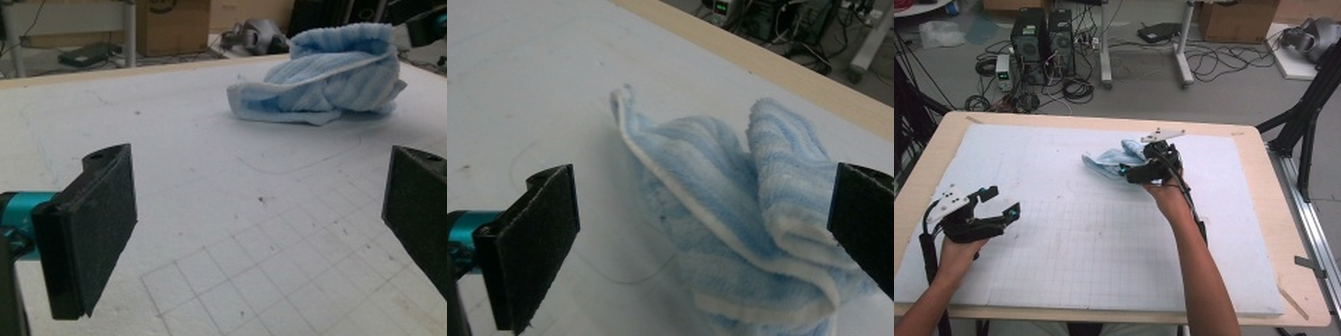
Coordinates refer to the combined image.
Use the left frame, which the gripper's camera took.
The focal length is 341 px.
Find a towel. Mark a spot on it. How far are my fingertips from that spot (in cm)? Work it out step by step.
Where the fingertips would meet: at (255, 170), depth ≈ 11.4 cm
Towel: at (332, 81), depth ≈ 34.2 cm
Ahead = object depth − fingertip depth = 34.2 − 11.4 = 22.8 cm
Right of the fingertips ≈ 9.7 cm
Down from the fingertips ≈ -7.5 cm
Total distance = √(ahead² + right² + down²) = √(22.8² + 9.7² + (-7.5)²) = 25.9 cm
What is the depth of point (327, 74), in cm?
33.2
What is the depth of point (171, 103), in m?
0.352
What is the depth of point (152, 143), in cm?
28.3
